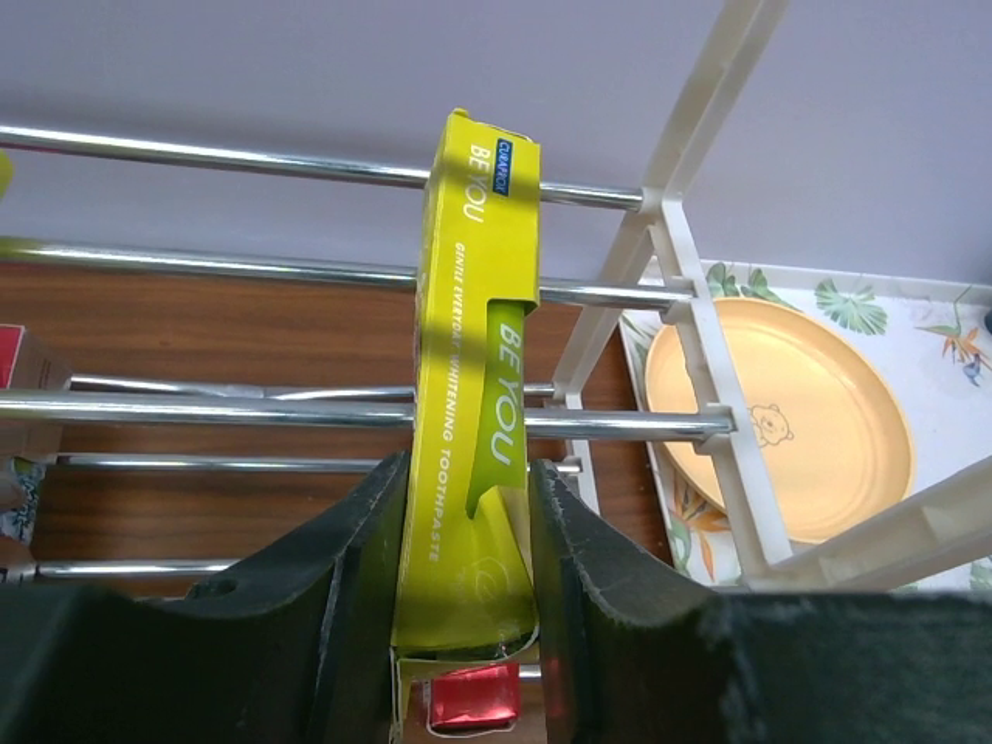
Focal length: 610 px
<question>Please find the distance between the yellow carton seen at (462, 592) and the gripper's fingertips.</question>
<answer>approximately 32 mm</answer>
